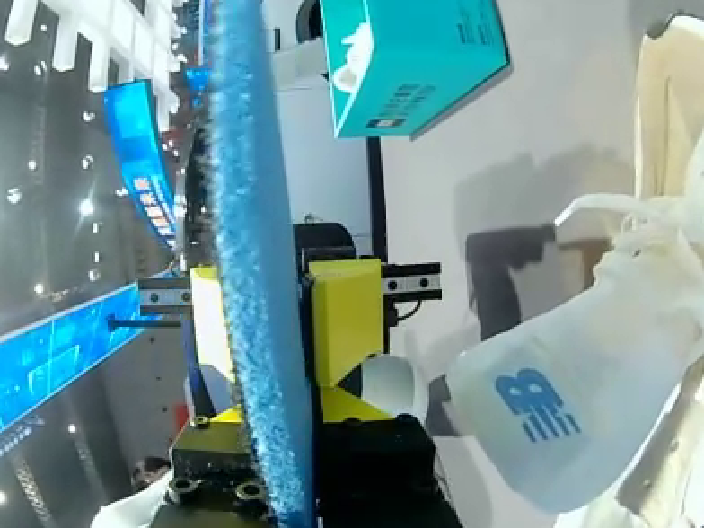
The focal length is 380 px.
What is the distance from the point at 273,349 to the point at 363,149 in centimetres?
267.5

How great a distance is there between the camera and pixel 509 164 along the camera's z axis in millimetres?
356

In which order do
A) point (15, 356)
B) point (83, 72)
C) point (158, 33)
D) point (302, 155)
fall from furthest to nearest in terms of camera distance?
1. point (158, 33)
2. point (83, 72)
3. point (15, 356)
4. point (302, 155)

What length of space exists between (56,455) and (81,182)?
4.542m

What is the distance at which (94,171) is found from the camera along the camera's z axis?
5.252 meters

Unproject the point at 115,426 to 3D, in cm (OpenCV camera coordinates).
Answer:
(-425.2, 311.9, 560.4)

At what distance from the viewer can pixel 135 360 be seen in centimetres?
570.0

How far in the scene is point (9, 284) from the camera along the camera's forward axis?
141.62 inches

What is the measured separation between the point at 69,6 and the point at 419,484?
292.42 inches

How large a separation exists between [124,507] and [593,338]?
598mm

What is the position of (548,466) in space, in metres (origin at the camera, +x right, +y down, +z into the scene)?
(0.054, 0.053, 0.081)

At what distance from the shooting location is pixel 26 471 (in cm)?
338.9

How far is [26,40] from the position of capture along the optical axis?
3267 millimetres

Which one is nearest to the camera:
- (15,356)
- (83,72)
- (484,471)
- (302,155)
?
(484,471)

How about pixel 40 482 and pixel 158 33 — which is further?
pixel 158 33

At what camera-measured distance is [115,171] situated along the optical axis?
5704 mm

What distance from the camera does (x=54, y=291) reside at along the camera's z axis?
175.34 inches

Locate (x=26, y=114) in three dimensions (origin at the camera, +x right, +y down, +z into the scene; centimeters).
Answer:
(-461.2, -214.1, 364.1)

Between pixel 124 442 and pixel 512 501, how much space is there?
24.868 feet

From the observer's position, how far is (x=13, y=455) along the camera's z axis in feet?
10.651

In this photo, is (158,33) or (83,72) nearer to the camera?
(83,72)

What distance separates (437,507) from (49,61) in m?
6.777
